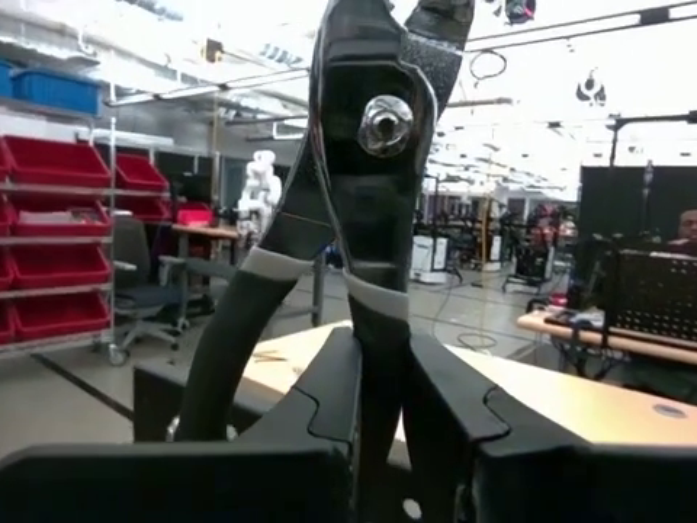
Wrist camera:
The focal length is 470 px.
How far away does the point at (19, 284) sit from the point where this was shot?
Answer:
It's about 2791 millimetres away.
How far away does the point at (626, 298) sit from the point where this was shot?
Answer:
It's about 1954 millimetres away.
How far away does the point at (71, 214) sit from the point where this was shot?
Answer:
It's about 3008 millimetres away.
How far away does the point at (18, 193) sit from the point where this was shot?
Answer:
It's about 2771 millimetres away.
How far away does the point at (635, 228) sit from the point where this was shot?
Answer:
It's about 3559 millimetres away.
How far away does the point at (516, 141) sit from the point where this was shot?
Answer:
It's about 4852 millimetres away.
